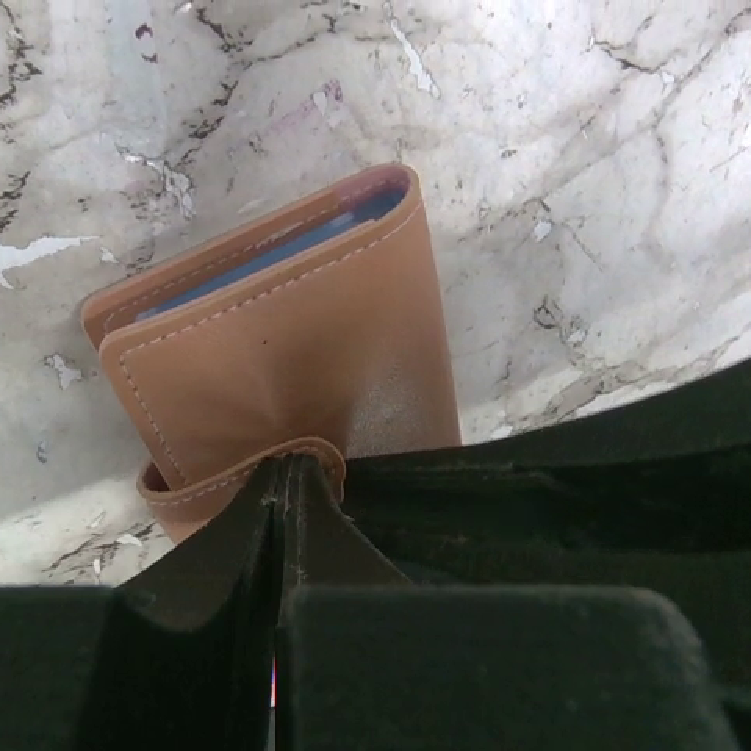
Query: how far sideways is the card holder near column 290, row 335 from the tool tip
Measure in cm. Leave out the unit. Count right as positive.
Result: 0.2
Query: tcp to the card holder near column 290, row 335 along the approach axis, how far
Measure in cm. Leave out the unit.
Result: 1.4
